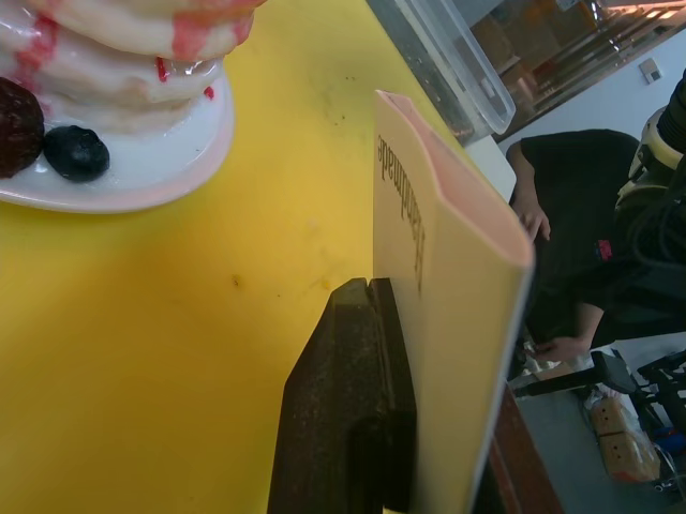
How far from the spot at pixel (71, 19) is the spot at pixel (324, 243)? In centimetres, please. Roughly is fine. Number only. 12
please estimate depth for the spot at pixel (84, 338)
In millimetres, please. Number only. 100
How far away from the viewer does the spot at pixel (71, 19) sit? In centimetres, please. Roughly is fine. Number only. 8
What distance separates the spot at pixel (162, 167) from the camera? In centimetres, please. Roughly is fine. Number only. 12
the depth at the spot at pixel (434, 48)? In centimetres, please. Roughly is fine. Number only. 40
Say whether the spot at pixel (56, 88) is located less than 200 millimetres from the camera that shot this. Yes
